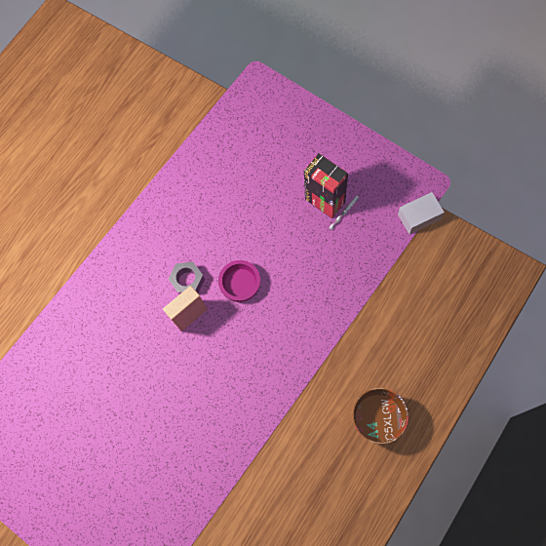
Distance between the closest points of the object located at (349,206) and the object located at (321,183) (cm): 0.5 centimetres
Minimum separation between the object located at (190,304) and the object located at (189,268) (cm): 0.7 centimetres
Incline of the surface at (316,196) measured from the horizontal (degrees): 90 deg
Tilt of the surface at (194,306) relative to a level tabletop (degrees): 89 deg
